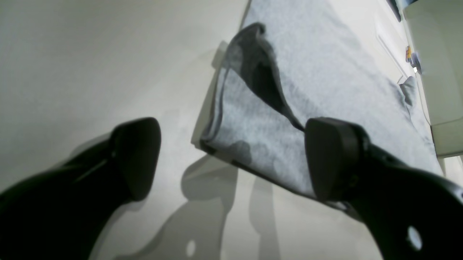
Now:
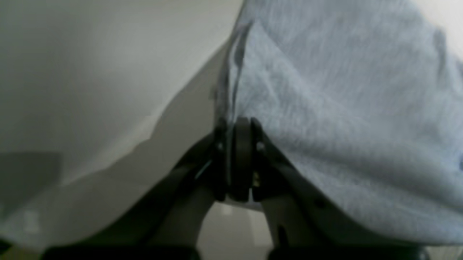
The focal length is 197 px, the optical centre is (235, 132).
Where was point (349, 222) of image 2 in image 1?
on the gripper
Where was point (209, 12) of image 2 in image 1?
[103, 54]
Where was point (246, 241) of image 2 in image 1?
out of view
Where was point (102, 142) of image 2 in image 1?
out of view
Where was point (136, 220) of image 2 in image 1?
on the gripper
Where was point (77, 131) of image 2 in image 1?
out of view
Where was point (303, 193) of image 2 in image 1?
on the gripper
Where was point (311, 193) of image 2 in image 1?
on the gripper
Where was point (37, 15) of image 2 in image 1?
out of view
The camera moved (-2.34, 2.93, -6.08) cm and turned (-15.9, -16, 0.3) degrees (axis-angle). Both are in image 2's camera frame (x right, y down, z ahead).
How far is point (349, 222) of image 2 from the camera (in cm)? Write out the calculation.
Same point in image 1: it moves with the camera, so can't triangulate
Depth by eye ≈ 5.6 cm
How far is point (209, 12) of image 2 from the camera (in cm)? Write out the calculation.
Same point in image 1: (103, 54)
Lens distortion: small
With the camera's turn undone = (103, 54) rotated by (15.9, 16, -0.3) degrees = (158, -1)
Parallax in x = 158 - 209 = -51 px
Pixels from centre = 158 - 235 = -77 px
Depth = (focal length * move right - pixels from centre * move ahead) / parallax = (197 * (-2.34) - (-77) * (-6.08)) / (-51) = (-460.98 - 468.16) / (-51) = -929.14 / (-51) = 18.2 cm
